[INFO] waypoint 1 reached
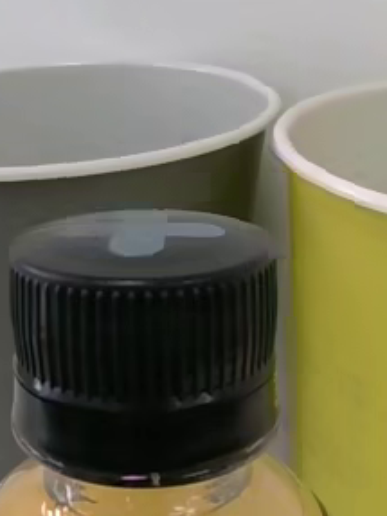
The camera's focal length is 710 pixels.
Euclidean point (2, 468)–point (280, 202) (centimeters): 20.9
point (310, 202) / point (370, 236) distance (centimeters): 2.9
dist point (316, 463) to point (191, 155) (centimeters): 13.7
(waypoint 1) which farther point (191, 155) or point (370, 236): point (191, 155)
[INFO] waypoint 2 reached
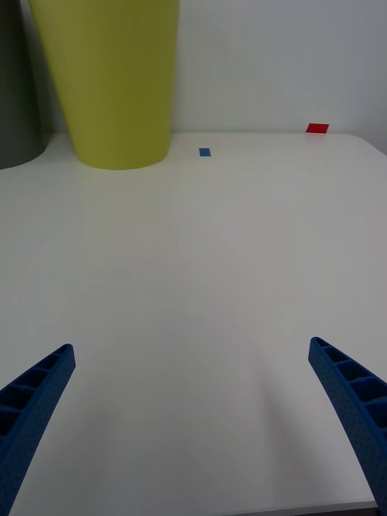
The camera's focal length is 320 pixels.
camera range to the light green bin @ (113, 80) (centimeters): 39.9
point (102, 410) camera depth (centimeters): 20.4
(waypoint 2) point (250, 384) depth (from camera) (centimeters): 22.1
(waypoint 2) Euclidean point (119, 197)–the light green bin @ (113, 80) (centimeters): 14.6
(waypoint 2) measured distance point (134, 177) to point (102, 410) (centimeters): 34.7
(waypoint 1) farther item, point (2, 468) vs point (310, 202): point (2, 468)
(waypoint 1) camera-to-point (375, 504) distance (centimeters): 26.2
